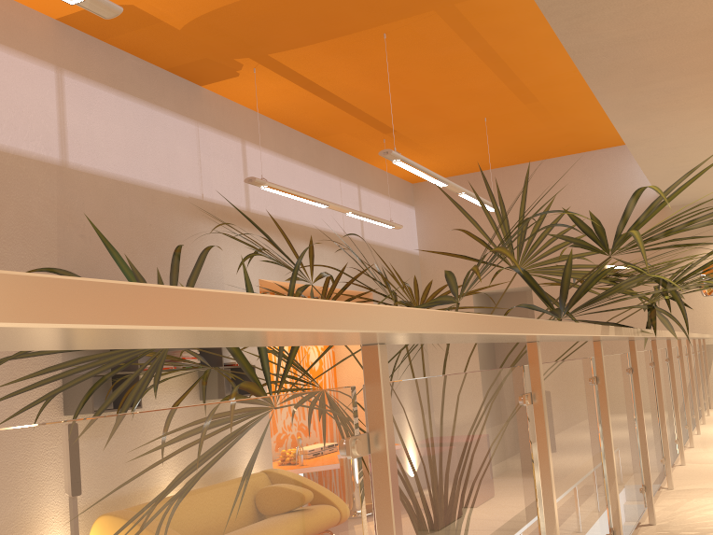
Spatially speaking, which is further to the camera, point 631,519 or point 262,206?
point 262,206

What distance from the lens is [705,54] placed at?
514 centimetres

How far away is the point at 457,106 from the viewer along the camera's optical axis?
8729mm

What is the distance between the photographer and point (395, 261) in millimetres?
11175

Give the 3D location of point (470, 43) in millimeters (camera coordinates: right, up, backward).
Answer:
(967, 1889, -7039)

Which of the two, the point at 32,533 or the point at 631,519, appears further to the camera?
the point at 631,519

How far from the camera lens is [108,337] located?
1.92 ft

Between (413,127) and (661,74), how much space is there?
4.13 metres

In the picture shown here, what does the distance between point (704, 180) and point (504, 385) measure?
8074 mm

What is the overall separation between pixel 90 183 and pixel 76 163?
0.56ft

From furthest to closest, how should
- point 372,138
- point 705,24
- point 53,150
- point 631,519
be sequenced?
point 372,138
point 53,150
point 705,24
point 631,519

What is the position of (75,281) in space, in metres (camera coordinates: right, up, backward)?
(-0.16, -0.01, -0.48)

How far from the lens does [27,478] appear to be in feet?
2.15

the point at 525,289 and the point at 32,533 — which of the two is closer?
the point at 32,533

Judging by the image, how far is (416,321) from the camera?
3.17 feet

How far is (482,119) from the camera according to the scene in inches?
364

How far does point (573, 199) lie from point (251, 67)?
556 centimetres

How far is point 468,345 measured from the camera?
11606 mm

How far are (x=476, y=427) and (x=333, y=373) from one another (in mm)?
8812

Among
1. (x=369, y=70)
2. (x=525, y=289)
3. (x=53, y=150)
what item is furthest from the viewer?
(x=525, y=289)

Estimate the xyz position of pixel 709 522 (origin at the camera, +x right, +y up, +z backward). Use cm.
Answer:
(164, -118, -376)

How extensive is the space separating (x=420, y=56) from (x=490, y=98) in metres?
1.54

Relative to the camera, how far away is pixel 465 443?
1620mm
